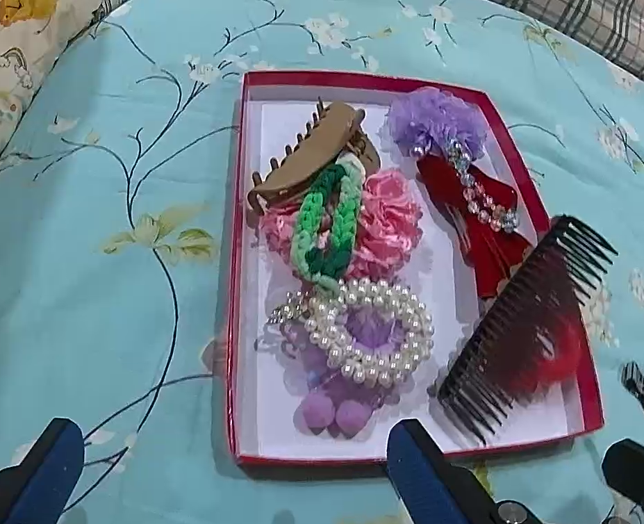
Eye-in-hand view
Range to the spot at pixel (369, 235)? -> 23.7 centimetres
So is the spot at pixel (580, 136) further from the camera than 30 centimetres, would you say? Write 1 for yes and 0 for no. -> 1
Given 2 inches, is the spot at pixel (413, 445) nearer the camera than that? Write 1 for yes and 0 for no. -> 0
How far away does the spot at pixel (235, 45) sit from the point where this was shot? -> 35.4 centimetres
